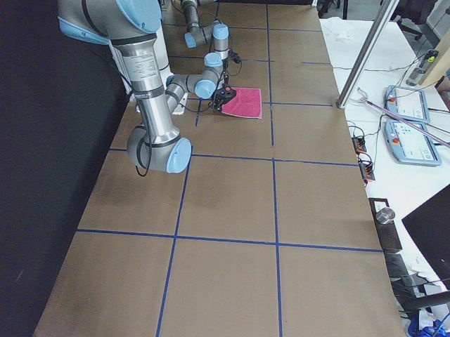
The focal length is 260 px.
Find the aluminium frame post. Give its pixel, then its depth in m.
(387, 11), 1.014 m
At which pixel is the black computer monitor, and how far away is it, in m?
(429, 223), 0.879 m
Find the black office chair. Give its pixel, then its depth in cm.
(412, 14), 301.0 cm
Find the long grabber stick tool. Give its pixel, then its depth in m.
(365, 98), 1.618 m
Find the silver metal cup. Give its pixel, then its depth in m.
(386, 215), 1.087 m
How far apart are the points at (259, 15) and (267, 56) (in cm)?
57.2
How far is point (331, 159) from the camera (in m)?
1.235
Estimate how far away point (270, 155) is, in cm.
125.4
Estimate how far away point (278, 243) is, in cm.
100.5
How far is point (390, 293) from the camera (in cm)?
90.5
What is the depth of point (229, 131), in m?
1.340
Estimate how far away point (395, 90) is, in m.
1.642
